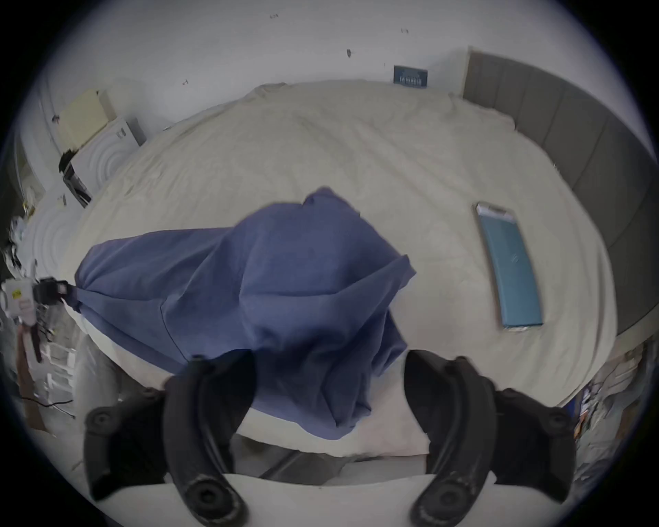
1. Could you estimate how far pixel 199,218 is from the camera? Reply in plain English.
Maybe 23.5 cm.
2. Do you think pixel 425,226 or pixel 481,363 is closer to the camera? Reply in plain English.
That's pixel 481,363.
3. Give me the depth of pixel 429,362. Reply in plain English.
Its depth is about 7.8 cm.
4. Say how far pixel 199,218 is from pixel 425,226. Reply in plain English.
Straight line: 29.5 cm.
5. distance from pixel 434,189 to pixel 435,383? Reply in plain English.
Somewhere around 23.6 cm.
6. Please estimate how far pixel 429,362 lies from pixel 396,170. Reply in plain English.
Looks like 24.5 cm.
